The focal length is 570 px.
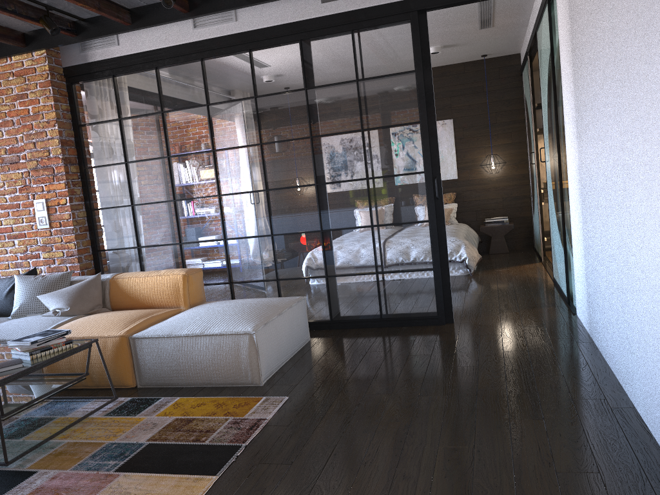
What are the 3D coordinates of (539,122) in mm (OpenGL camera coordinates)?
(2932, 1795, -7987)

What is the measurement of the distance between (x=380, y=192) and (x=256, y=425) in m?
2.21

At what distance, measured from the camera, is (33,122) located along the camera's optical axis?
196 inches

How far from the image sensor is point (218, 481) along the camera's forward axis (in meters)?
2.35

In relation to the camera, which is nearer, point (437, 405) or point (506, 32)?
point (437, 405)

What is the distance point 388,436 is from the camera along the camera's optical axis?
2.59m

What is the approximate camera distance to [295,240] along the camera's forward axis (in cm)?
469

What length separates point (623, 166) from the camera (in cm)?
247

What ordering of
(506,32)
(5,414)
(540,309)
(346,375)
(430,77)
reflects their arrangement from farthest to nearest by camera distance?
(506,32) > (540,309) > (430,77) > (346,375) > (5,414)

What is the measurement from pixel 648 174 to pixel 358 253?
265 centimetres

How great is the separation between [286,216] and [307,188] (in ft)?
0.95

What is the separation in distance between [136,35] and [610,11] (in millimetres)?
3725

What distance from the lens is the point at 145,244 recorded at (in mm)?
5060

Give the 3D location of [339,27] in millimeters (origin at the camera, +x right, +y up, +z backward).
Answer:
(76, 1705, -4353)

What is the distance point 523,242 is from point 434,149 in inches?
175

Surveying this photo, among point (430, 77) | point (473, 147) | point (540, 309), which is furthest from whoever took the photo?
point (473, 147)

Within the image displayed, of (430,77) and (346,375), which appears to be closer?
(346,375)

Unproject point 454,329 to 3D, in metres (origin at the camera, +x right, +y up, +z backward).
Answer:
(0.93, -0.59, -4.28)

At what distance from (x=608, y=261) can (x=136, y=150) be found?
383cm

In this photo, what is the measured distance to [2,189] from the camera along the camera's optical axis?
5152 mm

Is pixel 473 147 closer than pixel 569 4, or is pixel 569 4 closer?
pixel 569 4

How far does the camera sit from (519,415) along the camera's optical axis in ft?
8.73

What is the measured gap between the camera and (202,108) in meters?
4.75
